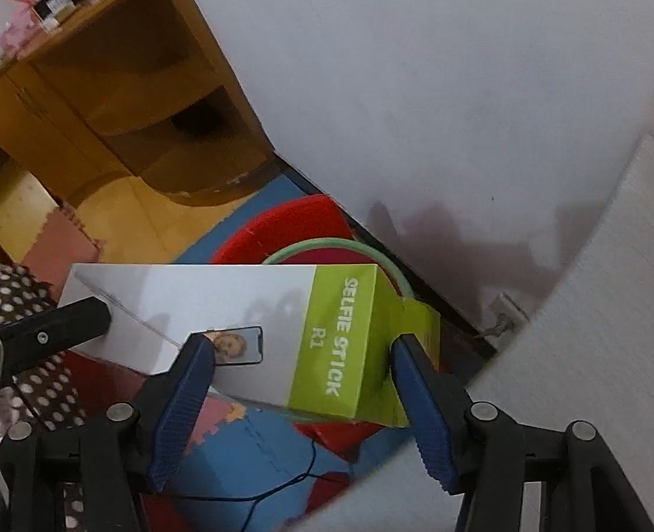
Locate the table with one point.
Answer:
(627, 323)

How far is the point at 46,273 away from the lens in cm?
128.9

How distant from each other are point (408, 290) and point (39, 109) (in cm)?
138.5

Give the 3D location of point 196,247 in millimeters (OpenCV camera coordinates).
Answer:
(-422, -57, 1131)

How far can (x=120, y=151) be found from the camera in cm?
108.6

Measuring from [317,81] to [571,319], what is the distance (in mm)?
506

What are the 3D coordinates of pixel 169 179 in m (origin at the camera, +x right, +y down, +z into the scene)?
(-0.543, -0.294, 1.149)

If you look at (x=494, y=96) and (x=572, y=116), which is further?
(x=494, y=96)

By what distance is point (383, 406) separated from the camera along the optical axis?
107 millimetres

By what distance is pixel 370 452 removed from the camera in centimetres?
78.7

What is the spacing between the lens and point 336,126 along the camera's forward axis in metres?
0.589

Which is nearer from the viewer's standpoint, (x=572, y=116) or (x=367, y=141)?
(x=572, y=116)

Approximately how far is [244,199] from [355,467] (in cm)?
86.8

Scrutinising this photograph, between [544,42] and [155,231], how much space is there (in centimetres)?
129.2

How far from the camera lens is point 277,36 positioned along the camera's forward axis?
48.7 centimetres

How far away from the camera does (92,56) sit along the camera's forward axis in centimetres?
78.5

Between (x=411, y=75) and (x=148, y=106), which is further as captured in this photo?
(x=148, y=106)

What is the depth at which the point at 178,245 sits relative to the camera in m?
1.157
